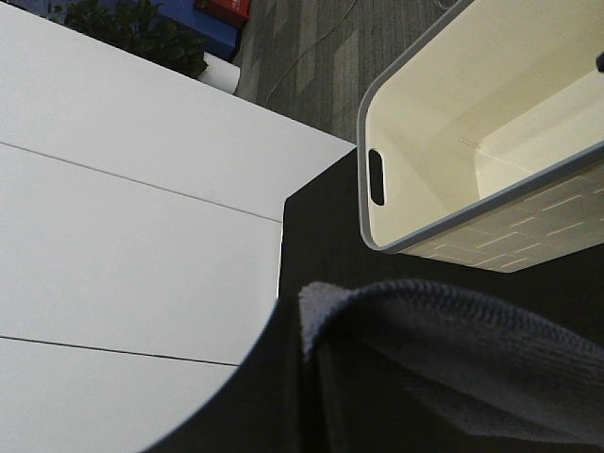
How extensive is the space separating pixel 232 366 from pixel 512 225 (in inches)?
25.82

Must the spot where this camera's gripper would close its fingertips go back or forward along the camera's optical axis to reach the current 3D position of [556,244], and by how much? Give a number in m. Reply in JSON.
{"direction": "forward", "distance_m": 0.408}

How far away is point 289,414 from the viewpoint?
0.223ft

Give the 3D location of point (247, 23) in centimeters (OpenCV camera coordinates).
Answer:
(-52.5, -183.0, 468.8)

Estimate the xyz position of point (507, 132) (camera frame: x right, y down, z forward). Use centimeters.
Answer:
(30.2, -10.7, 68.3)

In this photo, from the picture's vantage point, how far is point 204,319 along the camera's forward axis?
950 millimetres

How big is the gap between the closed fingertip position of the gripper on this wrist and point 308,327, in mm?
24

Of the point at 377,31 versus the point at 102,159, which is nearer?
the point at 102,159

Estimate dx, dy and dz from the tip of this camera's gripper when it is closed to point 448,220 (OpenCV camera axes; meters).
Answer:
(0.145, -0.018, 0.335)

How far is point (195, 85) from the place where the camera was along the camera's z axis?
1296 mm

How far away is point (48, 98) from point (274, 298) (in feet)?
2.171

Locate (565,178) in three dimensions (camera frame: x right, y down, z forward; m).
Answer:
(0.214, -0.022, 0.379)

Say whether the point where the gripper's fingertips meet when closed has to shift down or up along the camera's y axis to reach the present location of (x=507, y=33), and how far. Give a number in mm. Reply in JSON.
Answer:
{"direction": "up", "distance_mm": 240}

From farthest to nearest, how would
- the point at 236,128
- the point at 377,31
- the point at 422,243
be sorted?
the point at 377,31, the point at 236,128, the point at 422,243

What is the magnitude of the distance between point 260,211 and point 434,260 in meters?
0.554

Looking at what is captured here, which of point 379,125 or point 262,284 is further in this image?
point 262,284

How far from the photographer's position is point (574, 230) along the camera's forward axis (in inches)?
19.26

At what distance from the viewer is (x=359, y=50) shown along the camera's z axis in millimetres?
2595

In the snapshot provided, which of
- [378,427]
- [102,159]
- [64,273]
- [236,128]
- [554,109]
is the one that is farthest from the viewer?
[236,128]

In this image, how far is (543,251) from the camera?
547mm

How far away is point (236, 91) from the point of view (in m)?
4.420

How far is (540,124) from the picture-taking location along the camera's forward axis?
640mm

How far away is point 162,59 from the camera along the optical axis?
3.788m

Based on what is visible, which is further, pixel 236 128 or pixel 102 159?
pixel 236 128

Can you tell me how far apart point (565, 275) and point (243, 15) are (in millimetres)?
4643

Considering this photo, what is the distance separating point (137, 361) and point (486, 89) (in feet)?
2.381

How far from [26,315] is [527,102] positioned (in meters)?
0.845
